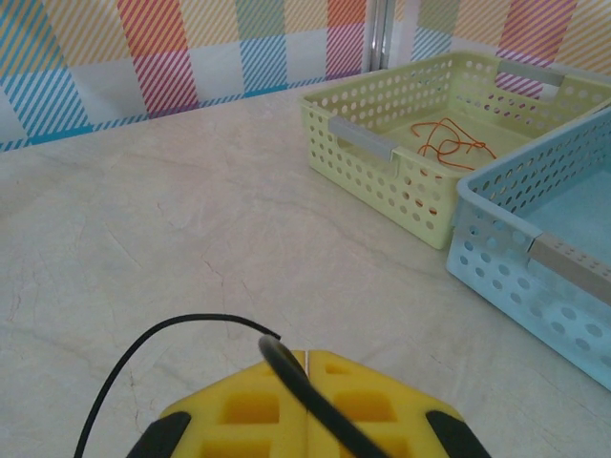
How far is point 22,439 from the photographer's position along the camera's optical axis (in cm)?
21.4

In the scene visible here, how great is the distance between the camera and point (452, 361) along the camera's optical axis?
24.7 cm

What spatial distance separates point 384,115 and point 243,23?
30.6cm

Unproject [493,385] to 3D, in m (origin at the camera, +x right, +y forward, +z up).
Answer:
(0.121, 0.233, -0.098)

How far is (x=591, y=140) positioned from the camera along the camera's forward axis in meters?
0.356

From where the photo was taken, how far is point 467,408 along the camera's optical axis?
0.223 meters

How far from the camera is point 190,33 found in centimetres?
58.1

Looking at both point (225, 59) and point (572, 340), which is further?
point (225, 59)

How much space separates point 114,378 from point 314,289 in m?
0.152

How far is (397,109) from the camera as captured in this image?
495 mm

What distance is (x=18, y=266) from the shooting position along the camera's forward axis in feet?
1.064

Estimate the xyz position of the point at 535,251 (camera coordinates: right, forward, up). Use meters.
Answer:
(0.135, 0.215, -0.012)

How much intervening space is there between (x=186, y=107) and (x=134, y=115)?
0.285 ft

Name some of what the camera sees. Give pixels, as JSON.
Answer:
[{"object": "thin black cable", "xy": [182, 320]}]

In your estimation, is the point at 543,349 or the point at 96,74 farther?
the point at 96,74

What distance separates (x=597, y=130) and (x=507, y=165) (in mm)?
149

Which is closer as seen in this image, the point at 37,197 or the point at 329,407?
the point at 329,407

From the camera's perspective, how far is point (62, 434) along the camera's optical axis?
216 mm
